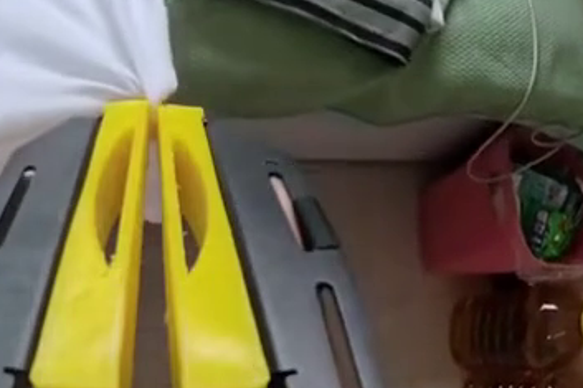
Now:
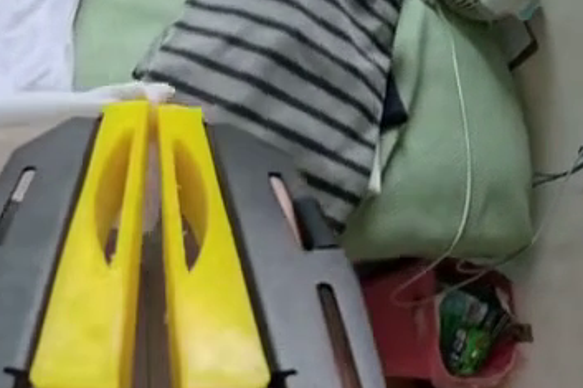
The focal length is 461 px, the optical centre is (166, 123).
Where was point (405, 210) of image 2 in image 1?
[471, 53]
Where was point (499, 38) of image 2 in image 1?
out of view
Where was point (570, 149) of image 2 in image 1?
out of view
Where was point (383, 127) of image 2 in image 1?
out of view
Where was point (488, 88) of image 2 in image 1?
out of view
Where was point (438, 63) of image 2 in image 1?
out of view
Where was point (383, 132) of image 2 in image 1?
out of view
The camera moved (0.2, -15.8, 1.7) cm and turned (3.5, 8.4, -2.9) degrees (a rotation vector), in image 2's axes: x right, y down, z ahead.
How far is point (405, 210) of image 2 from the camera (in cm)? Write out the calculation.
Same point in image 1: (471, 53)
Lens distortion: too large to triangulate
Depth by eye ≈ 57.5 cm
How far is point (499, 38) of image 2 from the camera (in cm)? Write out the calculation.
Same point in image 1: out of view, so can't triangulate
Depth by eye ≈ 84.2 cm
